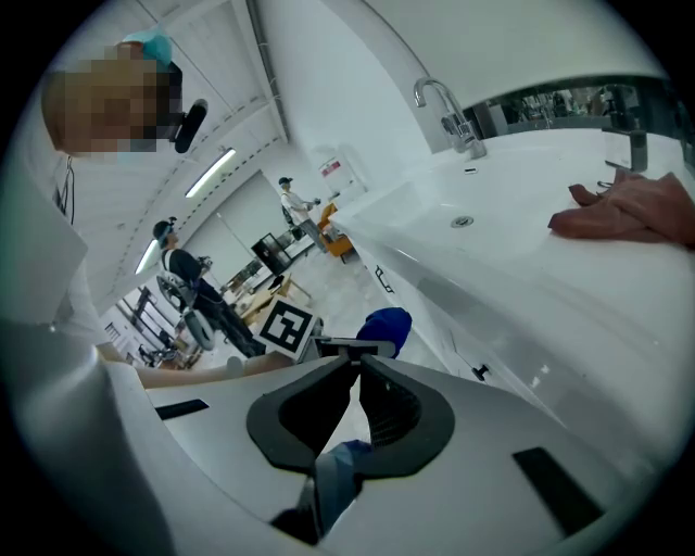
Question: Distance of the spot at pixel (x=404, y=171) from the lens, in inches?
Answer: Approximately 32.6 inches

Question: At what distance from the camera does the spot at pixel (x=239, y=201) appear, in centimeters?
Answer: Approximately 373.7 centimeters

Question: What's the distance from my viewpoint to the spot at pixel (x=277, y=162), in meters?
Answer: Approximately 3.543 meters

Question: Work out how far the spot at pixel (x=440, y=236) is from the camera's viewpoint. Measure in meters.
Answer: Approximately 0.435 meters

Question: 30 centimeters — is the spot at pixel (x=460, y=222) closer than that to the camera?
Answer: No

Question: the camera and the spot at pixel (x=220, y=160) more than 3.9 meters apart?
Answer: No

